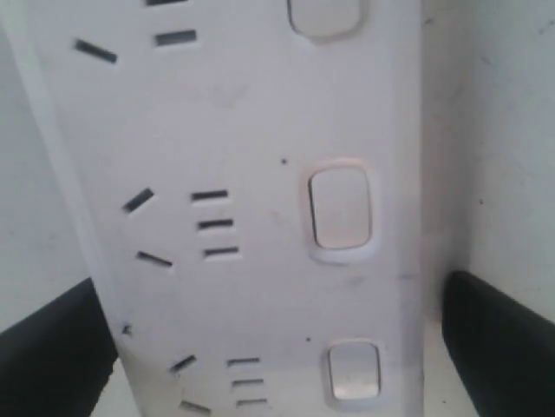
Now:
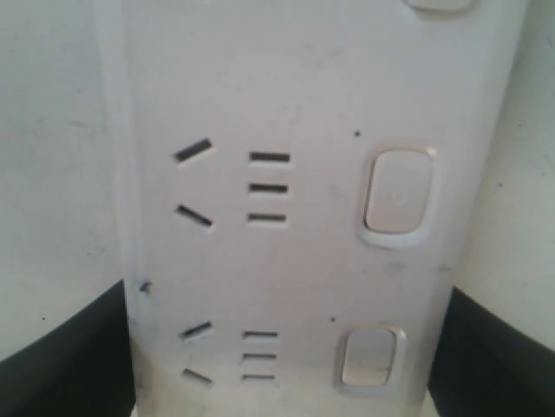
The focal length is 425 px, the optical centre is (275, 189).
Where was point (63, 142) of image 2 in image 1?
[78, 250]
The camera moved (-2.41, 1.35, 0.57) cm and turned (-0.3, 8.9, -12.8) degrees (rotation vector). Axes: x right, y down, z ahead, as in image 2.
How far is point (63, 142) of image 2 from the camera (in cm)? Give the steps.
Match in image 1: (78, 250)
Lens distortion: small
Without the rotation = (78, 250) rotated by (0.3, -8.9, 12.8) degrees = (-18, 196)
Disparity in x = -18 - 63 = -81 px
Pixels from centre = -18 - 275 = -293 px
Depth = (focal length * move right - pixels from centre * move ahead) / disparity = (425 * (-2.41) - (-293) * 0.57) / (-81) = (-1024.25 - (-167.01)) / (-81) = -857.24 / (-81) = 10.6 cm
